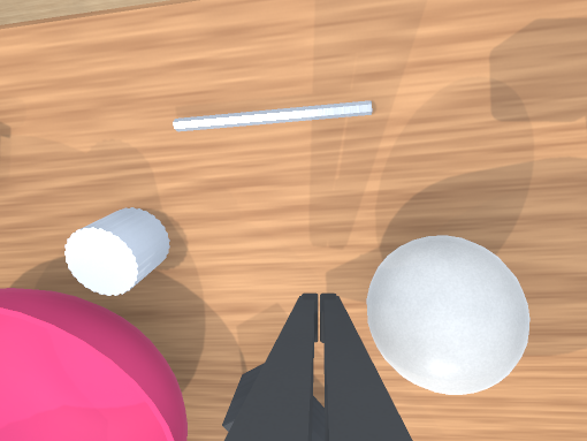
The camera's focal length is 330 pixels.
In terms of distance from the camera, does the ball at x=448, y=314 exceed the cap at x=116, y=251? Write 1 for yes and 0 for no. 0
Camera distance of the bowl at x=59, y=398? Measure in metres. Answer in a sentence. The photo places the bowl at x=59, y=398 at a depth of 0.212m.
Of the two, the spot at x=503, y=237 and the spot at x=58, y=341, which is closest to the camera? Answer in a sentence. Of the spot at x=503, y=237 and the spot at x=58, y=341, the shallower in depth is the spot at x=503, y=237.
Estimate the distance from the camera to the spot at x=272, y=200. Measure in metres. Answer in a sentence. The z-distance from the camera to the spot at x=272, y=200 is 0.149m.
